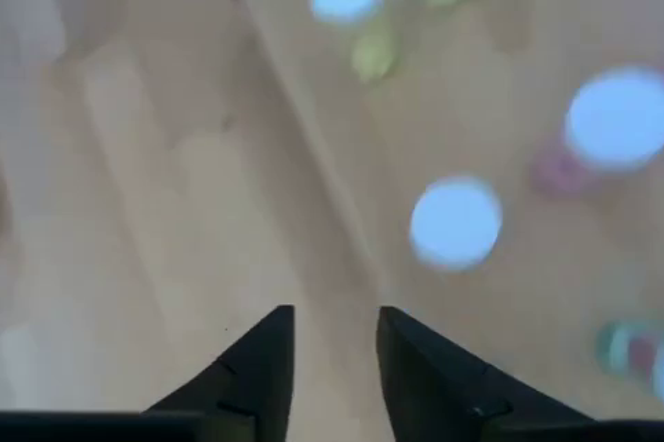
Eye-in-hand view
### Would the white cap at pixel [456, 212] be on the left or right hand side of a person looking over the camera's shoulder?
Right.

### For the small bottle at pixel [365, 33] and the white cap at pixel [456, 212] to be equally far from the camera by moving only the white cap at pixel [456, 212], should the white cap at pixel [456, 212] go away from the camera or toward the camera?
Away from the camera.

### Which way does the white cap at pixel [456, 212] travel if it's shoved inward, toward the photo's middle, left or right?
Left.

